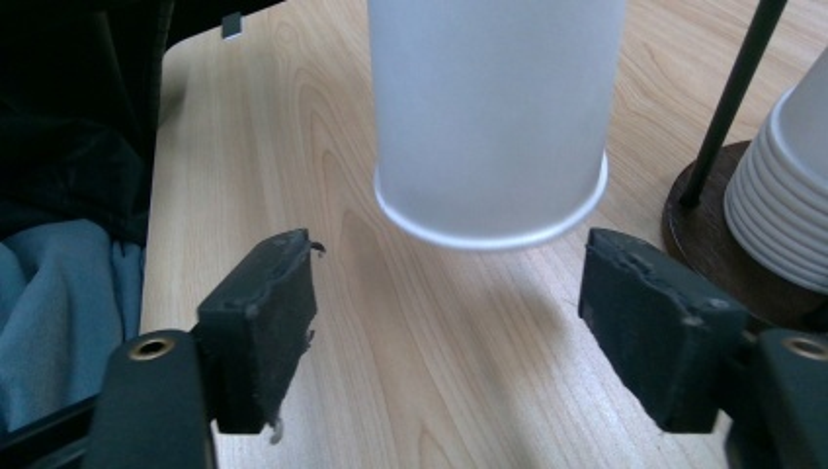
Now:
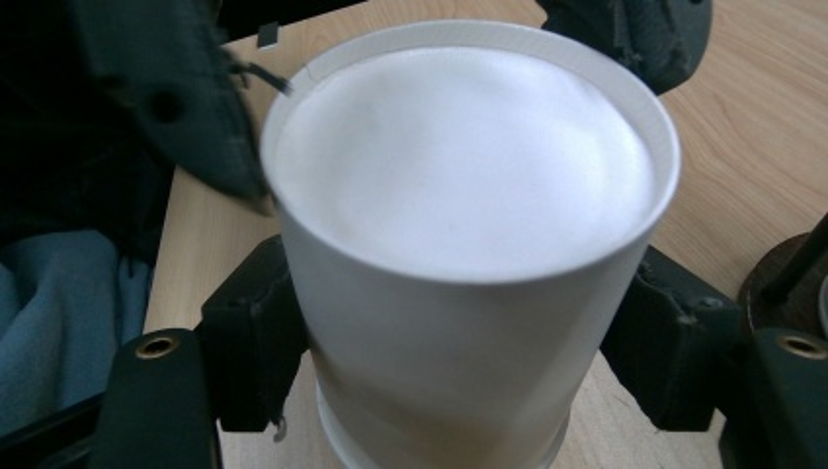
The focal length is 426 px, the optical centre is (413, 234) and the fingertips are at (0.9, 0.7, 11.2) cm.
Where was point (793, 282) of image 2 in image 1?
[702, 182]
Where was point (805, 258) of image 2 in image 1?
[708, 149]
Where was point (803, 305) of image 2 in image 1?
[712, 207]
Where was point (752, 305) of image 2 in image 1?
[673, 213]
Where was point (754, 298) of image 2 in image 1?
[674, 205]
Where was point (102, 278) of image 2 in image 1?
[98, 262]
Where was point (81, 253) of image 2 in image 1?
[74, 240]
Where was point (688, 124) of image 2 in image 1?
[622, 71]
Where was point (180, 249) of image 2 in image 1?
[169, 226]
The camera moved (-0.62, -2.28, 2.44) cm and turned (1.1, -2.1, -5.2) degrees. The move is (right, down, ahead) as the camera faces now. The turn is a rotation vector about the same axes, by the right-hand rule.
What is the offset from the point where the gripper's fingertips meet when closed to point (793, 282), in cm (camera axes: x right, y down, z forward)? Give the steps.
In image 1: (702, 182)
Lens distortion: small
Without the rotation = (702, 182) rotated by (-1.1, 2.1, 5.2) degrees = (728, 217)
Shift in x = 728 - 793 = -65 px
Pixels from centre = 728 - 413 = 315 px
Depth = (focal length * move right - pixels from centre * move ahead) / shift = (426 * (-0.62) - 315 * 2.44) / (-65) = (-264.12 - 768.6) / (-65) = -1032.72 / (-65) = 15.9 cm
Right of the camera: about 14.4 cm
Down from the camera: about 1.8 cm
From the fingertips = (right, down, depth) - fingertips = (14.4, 1.8, 15.9) - (0.9, 0.7, 11.2) = (13.5, 1.1, 4.7) cm
Between the fingers? no
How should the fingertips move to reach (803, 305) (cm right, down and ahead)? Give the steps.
In image 1: (712, 207)
Lens distortion: small
Without the rotation = (712, 207) rotated by (-1.1, 2.1, 5.2) degrees = (737, 243)
Shift in x = 737 - 803 = -66 px
Pixels from centre = 737 - 413 = 324 px
Depth = (focal length * move right - pixels from centre * move ahead) / shift = (426 * (-0.62) - 324 * 2.44) / (-66) = (-264.12 - 790.56) / (-66) = -1054.68 / (-66) = 16.0 cm
Right of the camera: about 14.8 cm
Down from the camera: about 2.7 cm
From the fingertips = (right, down, depth) - fingertips = (14.8, 2.7, 16.0) - (0.9, 0.7, 11.2) = (13.9, 2.0, 4.8) cm
Between the fingers? no
